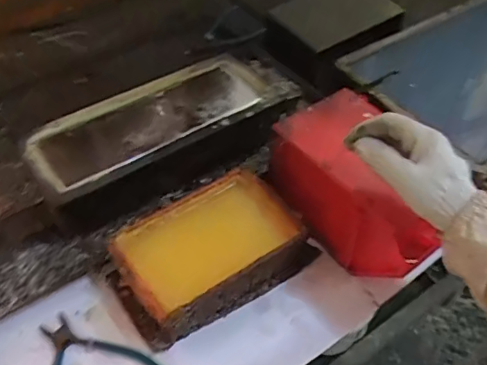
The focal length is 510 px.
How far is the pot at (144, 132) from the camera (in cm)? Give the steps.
Endpoints: (43, 191), (281, 75)
Real span ≈ 38.1 cm
Apparent span = √((281 − 43)² + (191 − 75)²) = 265 px
Distance from the camera = focal length × real span ÷ apparent span = 510 × 38.1 ÷ 265 = 73.3 cm
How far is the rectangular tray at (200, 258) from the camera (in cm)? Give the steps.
Endpoints: (122, 304), (291, 208)
Real span ≈ 23.0 cm
Apparent span = √((291 − 122)² + (304 − 208)²) = 194 px
Distance from the camera = focal length × real span ÷ apparent span = 510 × 23.0 ÷ 194 = 60.5 cm
